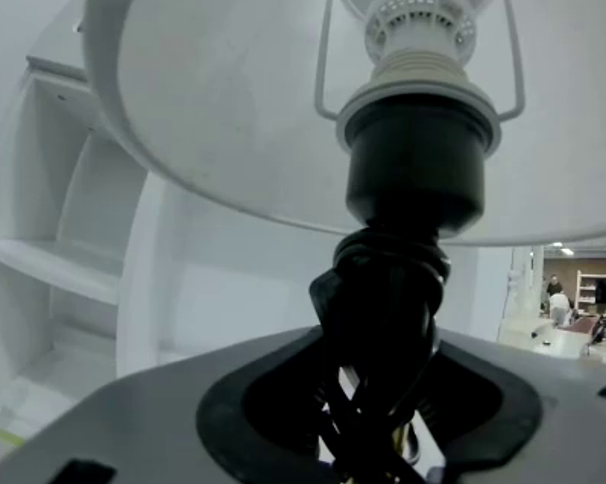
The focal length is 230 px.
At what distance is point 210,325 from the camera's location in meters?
0.550

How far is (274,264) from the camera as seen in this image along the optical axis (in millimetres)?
593

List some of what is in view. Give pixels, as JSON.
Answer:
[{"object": "black cord", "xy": [401, 477]}, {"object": "table lamp", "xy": [413, 40]}]

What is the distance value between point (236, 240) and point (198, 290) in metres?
0.146

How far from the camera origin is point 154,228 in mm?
326

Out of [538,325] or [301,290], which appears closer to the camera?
[301,290]

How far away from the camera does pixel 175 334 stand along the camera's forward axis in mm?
524

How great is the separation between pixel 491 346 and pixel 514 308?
1.555m

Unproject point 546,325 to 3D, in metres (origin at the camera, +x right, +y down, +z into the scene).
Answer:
(1.669, 0.683, 1.027)

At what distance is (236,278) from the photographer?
566 mm

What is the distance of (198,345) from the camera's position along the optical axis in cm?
54.1

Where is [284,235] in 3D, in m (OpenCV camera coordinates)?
(-0.047, -0.015, 0.598)

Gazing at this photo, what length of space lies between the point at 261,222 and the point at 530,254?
1.869m

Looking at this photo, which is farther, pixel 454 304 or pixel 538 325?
pixel 538 325

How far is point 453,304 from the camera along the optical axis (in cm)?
55.2

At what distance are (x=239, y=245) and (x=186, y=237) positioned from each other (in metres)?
0.122

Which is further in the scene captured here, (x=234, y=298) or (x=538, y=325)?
(x=538, y=325)

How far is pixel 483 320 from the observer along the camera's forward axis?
925 mm
